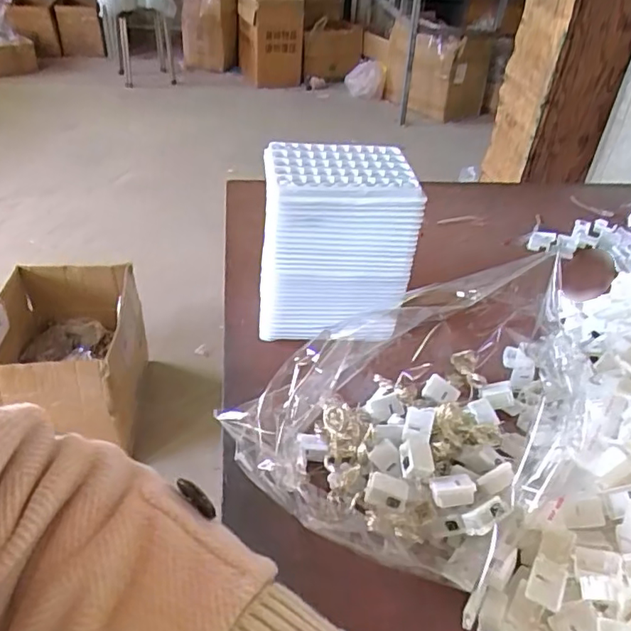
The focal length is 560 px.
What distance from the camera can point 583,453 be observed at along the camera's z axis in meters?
0.41

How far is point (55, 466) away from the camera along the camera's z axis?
0.27 meters

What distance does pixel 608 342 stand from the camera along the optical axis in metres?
0.52

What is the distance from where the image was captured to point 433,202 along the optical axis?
74.7cm

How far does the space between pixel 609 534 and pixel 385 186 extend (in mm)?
300

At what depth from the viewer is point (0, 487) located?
262 millimetres

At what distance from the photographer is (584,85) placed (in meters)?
1.31

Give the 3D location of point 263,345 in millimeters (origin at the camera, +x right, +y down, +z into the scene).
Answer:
(-50, 29, 545)

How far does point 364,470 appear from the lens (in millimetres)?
405

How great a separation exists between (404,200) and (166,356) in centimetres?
140.6

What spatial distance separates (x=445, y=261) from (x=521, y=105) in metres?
0.93

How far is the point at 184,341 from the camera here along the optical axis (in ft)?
5.70

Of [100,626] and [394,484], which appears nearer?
[100,626]

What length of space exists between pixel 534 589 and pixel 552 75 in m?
1.28

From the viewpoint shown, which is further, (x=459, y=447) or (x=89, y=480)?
(x=459, y=447)

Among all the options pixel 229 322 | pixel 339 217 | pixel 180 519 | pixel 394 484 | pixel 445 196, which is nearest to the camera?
pixel 180 519

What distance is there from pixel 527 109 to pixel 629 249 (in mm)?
815

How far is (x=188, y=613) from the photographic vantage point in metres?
0.24

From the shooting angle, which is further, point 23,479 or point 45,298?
point 45,298

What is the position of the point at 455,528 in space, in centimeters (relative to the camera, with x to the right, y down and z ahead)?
(9.1, 13.8, 36.6)

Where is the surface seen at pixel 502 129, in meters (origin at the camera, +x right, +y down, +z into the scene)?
(0.500, -0.497, 1.508)

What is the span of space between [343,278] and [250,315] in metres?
0.11

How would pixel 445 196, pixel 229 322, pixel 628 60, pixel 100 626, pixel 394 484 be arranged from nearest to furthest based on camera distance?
pixel 100 626, pixel 394 484, pixel 229 322, pixel 445 196, pixel 628 60
